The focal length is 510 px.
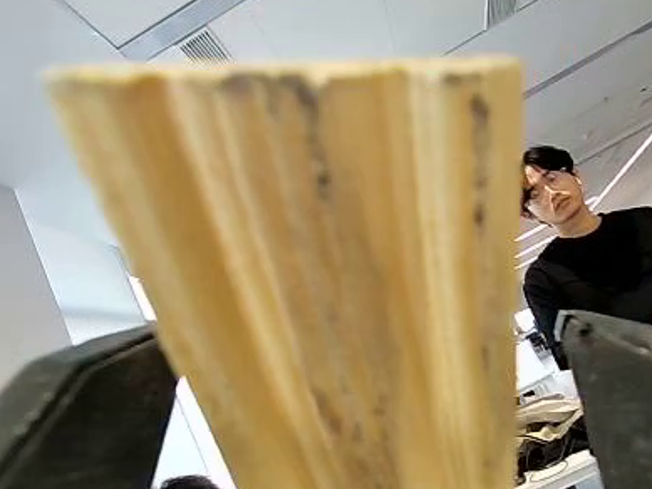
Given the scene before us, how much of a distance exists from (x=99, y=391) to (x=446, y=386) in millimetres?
49

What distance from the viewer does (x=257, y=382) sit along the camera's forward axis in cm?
7.4

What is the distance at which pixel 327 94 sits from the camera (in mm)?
60

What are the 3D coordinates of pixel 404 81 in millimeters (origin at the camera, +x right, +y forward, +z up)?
(9, 60, 19)

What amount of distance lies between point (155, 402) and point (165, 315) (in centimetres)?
2.1

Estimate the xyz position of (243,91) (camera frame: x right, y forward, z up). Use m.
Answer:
(-0.009, 0.061, 0.017)

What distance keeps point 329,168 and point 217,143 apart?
0.013 metres

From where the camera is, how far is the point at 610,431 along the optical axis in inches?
2.86

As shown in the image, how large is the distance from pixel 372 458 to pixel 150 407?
0.036 metres

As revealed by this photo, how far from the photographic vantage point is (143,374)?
82 millimetres

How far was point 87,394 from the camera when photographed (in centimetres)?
7.1

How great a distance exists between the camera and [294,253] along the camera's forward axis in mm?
67

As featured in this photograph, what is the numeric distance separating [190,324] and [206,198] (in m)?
0.018

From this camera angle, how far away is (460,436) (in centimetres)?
7.7

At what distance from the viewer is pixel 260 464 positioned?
78 millimetres

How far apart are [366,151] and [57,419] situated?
0.050 meters

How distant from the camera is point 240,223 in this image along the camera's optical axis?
2.58 inches

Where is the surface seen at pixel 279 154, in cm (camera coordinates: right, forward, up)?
(-0.5, 6.2, 1.1)
